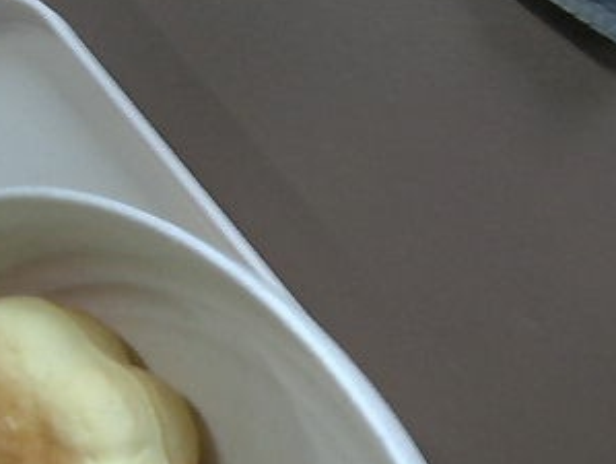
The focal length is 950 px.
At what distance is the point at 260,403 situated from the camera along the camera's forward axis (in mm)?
162

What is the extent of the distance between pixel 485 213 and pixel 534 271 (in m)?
0.021

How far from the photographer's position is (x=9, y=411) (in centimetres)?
16.9

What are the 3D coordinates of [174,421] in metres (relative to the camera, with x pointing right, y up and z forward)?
(-0.023, -0.033, 0.170)

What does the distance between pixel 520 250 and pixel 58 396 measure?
0.133 meters

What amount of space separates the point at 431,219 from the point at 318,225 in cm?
3.3

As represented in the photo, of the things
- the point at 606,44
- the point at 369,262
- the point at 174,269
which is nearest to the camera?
the point at 174,269

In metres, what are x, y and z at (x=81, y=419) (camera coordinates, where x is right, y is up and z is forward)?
(-0.037, -0.031, 0.164)

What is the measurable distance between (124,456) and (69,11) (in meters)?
0.187

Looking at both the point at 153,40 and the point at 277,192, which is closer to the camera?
the point at 277,192

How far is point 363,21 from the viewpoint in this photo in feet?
0.886

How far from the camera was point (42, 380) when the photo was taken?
0.551 ft

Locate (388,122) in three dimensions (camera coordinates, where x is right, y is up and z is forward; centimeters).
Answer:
(2.2, 3.0, 26.6)

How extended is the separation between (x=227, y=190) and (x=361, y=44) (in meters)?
0.057

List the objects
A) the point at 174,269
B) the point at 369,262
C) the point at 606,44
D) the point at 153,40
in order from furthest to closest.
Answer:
1. the point at 153,40
2. the point at 369,262
3. the point at 606,44
4. the point at 174,269

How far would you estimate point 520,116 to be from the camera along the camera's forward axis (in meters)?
0.252

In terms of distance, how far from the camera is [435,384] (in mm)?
260

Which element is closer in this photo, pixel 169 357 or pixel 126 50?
pixel 169 357

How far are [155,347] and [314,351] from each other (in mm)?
41

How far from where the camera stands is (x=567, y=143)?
247 mm

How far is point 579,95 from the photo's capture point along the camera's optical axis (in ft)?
0.808

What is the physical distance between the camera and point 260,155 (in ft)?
0.919

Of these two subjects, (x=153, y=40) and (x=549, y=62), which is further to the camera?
(x=153, y=40)
